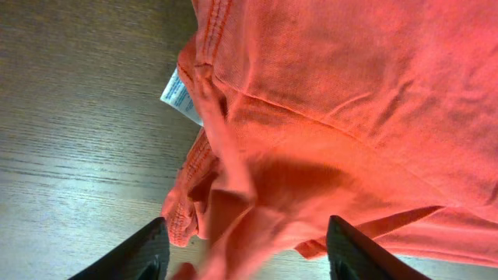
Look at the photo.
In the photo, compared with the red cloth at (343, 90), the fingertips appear lower.
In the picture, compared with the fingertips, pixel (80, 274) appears lower.
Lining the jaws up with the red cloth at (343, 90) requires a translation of 5 centimetres to the right and 4 centimetres up.
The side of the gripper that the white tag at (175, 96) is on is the left.
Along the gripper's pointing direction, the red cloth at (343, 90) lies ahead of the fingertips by 6 centimetres.
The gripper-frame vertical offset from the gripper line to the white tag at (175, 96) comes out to 3 centimetres up.
